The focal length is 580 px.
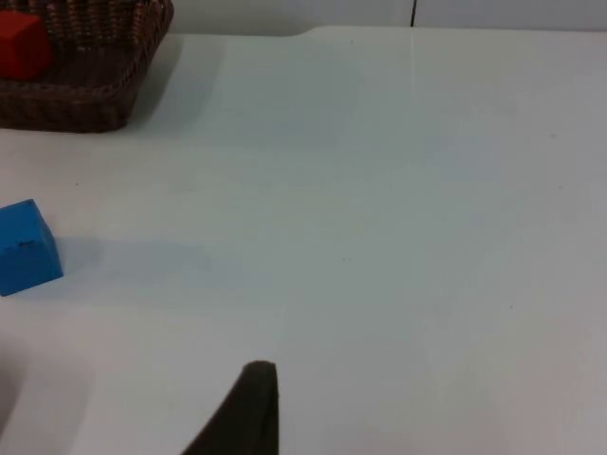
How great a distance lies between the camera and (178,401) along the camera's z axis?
409 mm

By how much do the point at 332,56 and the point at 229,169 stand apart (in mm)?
221

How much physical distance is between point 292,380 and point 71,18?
1.644 feet

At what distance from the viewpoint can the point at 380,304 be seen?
45.9 centimetres

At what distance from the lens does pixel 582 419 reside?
39.6cm

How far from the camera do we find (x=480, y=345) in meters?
0.43

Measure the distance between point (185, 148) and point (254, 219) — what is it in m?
0.12

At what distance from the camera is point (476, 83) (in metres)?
0.65

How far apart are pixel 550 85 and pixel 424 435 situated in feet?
1.44

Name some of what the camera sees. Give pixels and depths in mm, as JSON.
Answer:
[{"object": "blue cube", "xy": [27, 246], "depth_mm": 445}]

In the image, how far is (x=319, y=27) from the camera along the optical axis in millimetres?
727

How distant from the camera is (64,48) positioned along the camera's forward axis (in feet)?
2.23

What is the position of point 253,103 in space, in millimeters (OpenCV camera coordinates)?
(-53, -153, 630)

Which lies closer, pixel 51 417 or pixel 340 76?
pixel 51 417

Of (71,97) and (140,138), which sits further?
(140,138)

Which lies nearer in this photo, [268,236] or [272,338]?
[272,338]

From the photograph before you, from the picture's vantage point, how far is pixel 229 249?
19.59 inches

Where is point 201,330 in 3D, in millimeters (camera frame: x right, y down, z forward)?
(-78, 67, 446)
